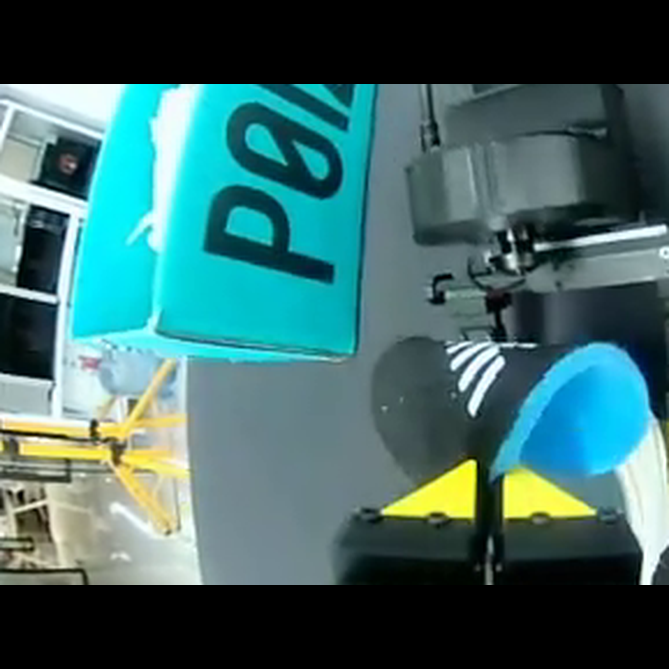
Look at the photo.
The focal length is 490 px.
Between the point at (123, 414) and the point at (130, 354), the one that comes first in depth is the point at (130, 354).
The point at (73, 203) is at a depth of 2.58 m.
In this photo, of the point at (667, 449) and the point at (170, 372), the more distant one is the point at (170, 372).
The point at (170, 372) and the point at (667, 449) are 2.40 m apart.
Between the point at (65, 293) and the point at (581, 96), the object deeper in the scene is the point at (65, 293).
